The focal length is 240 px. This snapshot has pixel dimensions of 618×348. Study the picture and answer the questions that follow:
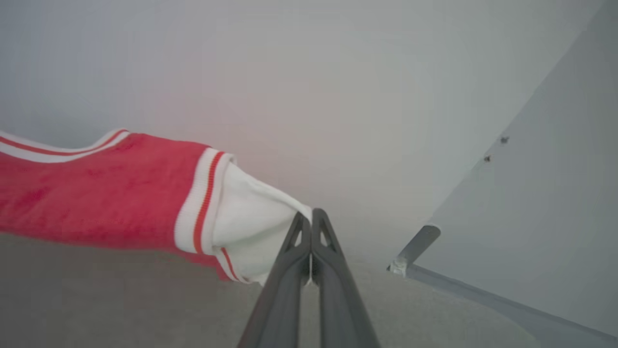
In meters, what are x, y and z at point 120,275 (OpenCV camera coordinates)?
(-0.188, 0.102, 0.237)

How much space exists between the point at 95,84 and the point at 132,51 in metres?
0.10

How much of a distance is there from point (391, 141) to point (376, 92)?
0.08m

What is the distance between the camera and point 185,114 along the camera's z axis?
0.39 metres

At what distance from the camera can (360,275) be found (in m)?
0.30

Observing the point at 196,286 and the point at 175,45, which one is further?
the point at 175,45

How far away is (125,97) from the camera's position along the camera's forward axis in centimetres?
38.4

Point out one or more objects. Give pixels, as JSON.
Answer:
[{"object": "pale grey panel", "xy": [531, 218]}]

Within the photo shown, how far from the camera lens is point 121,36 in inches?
12.80

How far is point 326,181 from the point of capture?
41.9cm

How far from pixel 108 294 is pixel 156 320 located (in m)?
0.06

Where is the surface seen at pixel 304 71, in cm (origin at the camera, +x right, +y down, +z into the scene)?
(-0.3, -13.4, 30.9)

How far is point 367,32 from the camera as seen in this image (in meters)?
0.27

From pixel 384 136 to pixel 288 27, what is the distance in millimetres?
189

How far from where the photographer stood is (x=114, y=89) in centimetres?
37.7

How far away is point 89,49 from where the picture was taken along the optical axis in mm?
345
